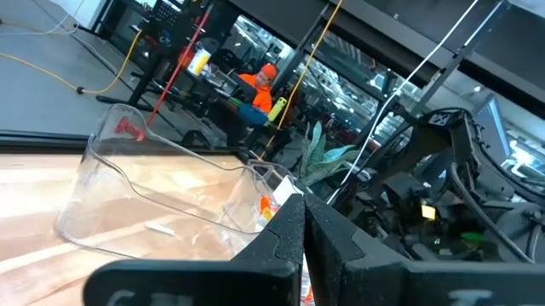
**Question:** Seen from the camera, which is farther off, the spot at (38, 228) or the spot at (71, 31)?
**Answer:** spot at (71, 31)

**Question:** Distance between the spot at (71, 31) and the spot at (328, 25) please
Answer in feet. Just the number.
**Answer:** 10

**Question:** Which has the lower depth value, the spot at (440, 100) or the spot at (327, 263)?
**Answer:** spot at (327, 263)

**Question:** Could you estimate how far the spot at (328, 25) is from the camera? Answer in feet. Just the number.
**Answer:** 11

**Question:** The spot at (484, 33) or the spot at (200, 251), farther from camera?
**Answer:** spot at (484, 33)

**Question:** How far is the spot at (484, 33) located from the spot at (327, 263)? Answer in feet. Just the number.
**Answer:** 13

